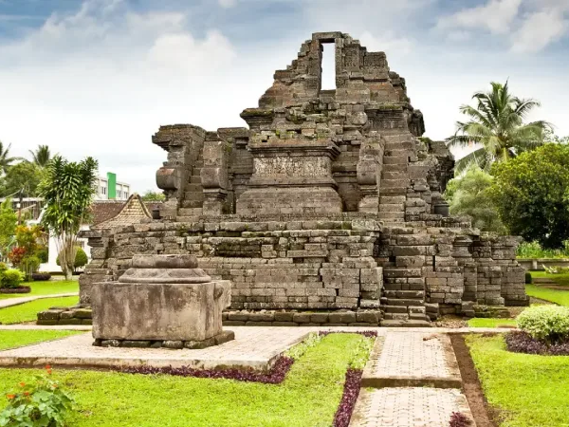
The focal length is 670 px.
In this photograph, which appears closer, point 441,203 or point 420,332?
point 420,332

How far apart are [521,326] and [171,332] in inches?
216

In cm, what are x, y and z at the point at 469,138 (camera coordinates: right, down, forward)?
(1312, -534, 4689)

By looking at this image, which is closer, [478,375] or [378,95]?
[478,375]

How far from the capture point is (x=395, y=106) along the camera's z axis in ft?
61.8

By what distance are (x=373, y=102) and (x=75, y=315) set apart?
33.7ft

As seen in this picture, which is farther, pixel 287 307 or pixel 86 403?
pixel 287 307

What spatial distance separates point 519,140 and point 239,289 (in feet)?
118

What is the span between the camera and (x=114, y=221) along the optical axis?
35890 mm

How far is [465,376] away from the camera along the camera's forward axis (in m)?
8.81

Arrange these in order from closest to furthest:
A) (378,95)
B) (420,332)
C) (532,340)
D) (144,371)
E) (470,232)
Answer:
(144,371)
(532,340)
(420,332)
(470,232)
(378,95)

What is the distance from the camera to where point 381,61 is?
66.9 feet

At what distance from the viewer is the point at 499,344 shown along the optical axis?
10.8m

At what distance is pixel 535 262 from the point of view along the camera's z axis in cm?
4709

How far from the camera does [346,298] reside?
1388 cm

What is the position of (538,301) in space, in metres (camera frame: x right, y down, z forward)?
(7.73, 2.67, 20.12)

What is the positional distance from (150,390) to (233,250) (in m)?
7.71

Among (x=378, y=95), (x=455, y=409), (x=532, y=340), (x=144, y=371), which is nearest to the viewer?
(x=455, y=409)

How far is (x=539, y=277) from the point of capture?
3721 centimetres

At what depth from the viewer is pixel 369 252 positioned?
14185 mm

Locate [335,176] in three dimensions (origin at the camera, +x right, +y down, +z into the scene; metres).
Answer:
(1.38, -0.99, 18.09)

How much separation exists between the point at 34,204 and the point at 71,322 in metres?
49.9

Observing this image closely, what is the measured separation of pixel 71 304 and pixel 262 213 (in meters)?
8.36
